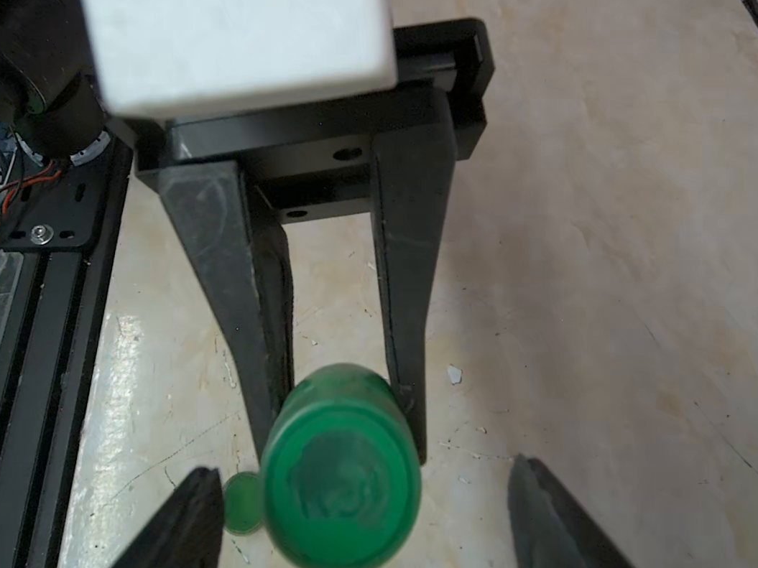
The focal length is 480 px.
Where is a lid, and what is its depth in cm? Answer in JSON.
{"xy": [238, 505], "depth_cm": 30.7}
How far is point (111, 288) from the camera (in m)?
0.37
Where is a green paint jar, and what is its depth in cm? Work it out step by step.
Position in the image: (339, 469)
Opposite edges: (261, 476), (418, 466)
Size in pixels = sqrt((418 - 261)^2 + (476 - 466)^2) = 157 px
Actual size ≈ 3.1 cm
Distance = focal length * actual size / size in pixels = 480 * 3.1 / 157 = 9.5 cm
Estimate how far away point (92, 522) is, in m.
0.30
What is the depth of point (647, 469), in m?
0.35
